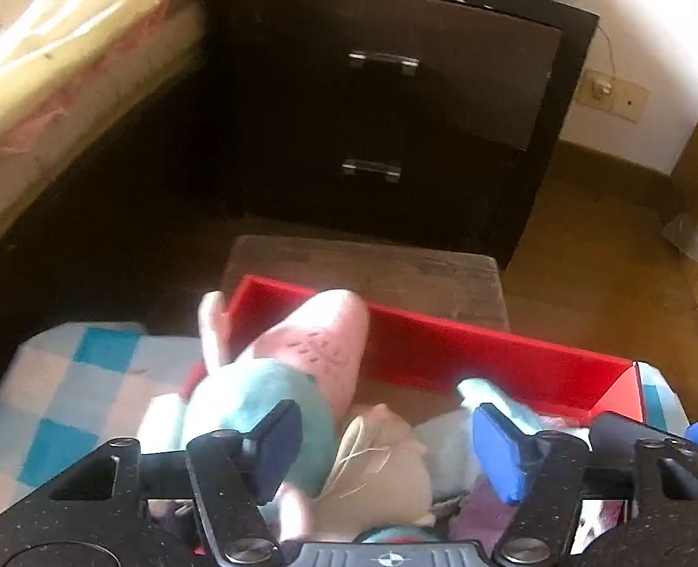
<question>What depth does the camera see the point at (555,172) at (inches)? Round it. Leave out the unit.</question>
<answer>40</answer>
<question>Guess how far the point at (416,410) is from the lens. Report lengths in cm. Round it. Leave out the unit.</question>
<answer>32</answer>
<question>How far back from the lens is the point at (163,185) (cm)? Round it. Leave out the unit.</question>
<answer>61</answer>
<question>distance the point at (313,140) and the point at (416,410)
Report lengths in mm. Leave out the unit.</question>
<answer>501</answer>
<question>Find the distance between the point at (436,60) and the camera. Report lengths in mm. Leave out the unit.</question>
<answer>563</answer>
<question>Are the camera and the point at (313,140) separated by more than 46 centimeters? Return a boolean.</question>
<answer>True</answer>
